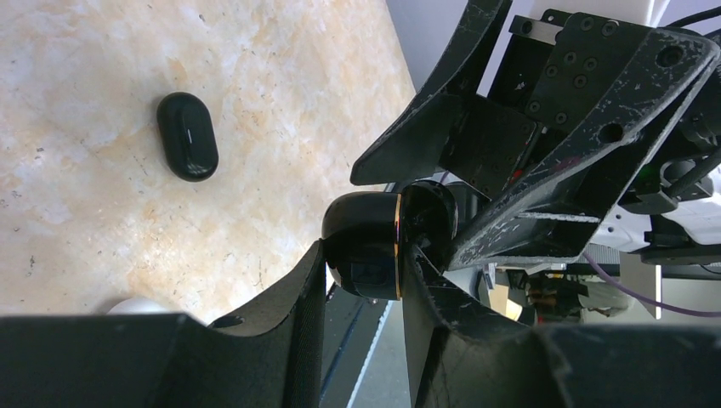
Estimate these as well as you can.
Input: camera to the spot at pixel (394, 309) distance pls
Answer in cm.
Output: About 56.3 centimetres.
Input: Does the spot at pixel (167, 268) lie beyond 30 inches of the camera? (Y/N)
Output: N.
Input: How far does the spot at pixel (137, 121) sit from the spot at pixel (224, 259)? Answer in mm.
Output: The distance is about 128 millimetres.
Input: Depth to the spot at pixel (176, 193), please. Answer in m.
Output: Roughly 0.282 metres.
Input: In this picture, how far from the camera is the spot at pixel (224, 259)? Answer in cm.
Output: 31.6 centimetres.
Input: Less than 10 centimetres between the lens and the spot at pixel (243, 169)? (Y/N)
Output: N.
